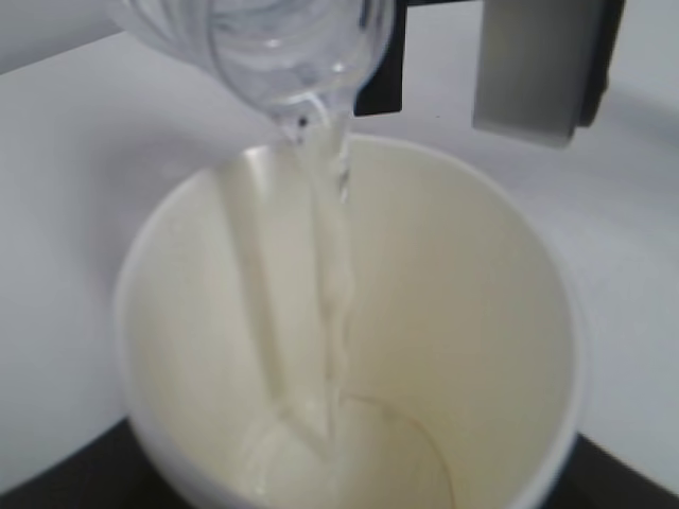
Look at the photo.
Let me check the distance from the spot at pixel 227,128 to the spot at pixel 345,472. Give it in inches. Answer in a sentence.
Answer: The spot at pixel 227,128 and the spot at pixel 345,472 sit about 8.9in from each other.
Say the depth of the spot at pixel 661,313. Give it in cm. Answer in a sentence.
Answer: The distance between the lens and the spot at pixel 661,313 is 25.3cm.
